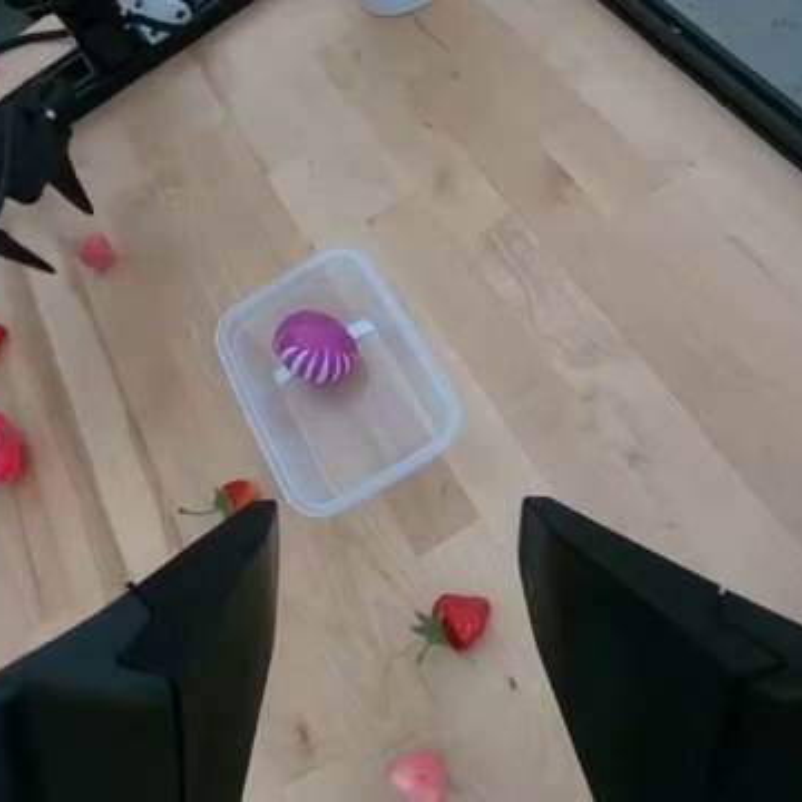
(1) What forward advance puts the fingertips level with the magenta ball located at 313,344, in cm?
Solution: 37.3
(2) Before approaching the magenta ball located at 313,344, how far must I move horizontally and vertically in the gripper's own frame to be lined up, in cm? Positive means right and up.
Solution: -2.1, -7.5
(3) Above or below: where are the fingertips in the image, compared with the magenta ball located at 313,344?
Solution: below
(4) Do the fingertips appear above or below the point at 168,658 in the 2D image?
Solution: above
